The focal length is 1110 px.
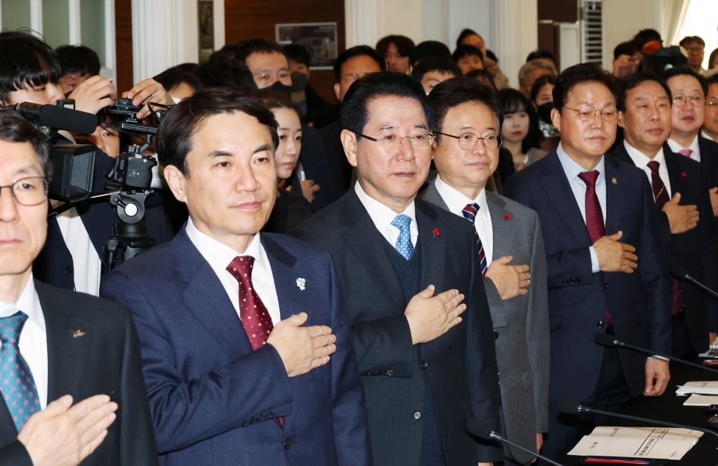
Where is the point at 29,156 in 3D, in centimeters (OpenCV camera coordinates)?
(-54, -12, 182)

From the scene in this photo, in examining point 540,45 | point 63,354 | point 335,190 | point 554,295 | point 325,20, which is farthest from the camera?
point 540,45

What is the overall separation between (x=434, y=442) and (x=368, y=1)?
5.16m

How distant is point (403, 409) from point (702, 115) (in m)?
2.82

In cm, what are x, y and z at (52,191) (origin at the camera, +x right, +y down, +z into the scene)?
(-61, -8, 224)

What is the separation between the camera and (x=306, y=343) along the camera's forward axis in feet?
7.10

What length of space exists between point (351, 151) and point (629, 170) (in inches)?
58.3

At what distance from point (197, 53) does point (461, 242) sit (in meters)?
2.98

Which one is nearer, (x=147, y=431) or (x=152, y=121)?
(x=147, y=431)

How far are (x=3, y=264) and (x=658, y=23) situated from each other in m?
14.3

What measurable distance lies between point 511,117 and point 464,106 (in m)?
2.83

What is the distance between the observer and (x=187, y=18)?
5.43 metres

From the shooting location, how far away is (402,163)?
273 centimetres

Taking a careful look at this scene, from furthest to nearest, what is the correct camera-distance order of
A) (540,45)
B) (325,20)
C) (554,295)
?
(540,45) > (325,20) > (554,295)

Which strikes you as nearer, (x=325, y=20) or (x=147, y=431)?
(x=147, y=431)

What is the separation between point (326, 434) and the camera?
2270 mm

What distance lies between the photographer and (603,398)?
3721 mm

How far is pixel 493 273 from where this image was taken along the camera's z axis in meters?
3.21

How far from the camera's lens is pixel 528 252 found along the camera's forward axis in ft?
11.1

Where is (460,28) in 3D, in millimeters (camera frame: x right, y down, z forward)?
(962, -1948, 10593)

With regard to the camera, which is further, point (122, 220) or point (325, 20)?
point (325, 20)

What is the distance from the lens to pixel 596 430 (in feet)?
10.2

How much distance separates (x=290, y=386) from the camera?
2132mm
